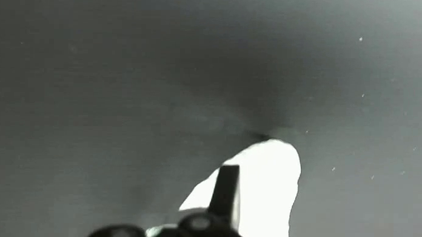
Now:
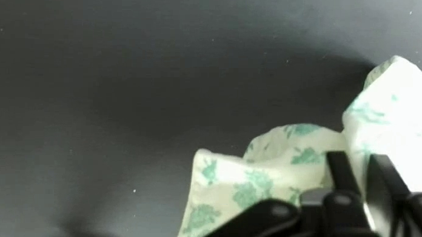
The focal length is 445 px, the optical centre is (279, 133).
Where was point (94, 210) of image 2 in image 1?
out of view
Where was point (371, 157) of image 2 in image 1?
moved
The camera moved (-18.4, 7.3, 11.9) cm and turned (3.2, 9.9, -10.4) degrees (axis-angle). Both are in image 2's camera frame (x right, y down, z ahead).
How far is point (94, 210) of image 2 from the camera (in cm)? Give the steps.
In image 1: out of view, so can't triangulate
Depth by eye ≈ 42.0 cm
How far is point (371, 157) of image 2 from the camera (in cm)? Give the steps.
In image 1: it moved, so can't triangulate
Depth by eye ≈ 16.6 cm
